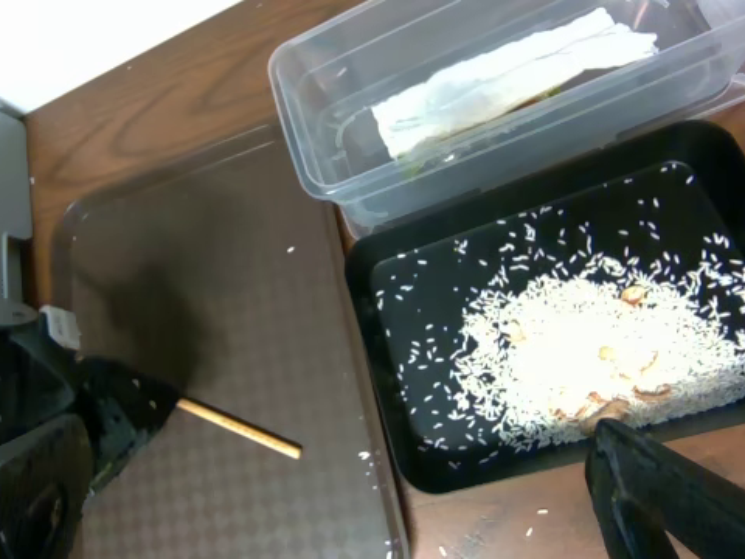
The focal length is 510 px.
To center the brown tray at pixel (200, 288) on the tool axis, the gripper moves 0.123 metres left and 0.130 metres down.
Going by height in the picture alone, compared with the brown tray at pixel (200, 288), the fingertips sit lower.
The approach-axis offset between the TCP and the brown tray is 0.344 metres.
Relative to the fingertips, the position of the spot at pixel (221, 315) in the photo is higher.
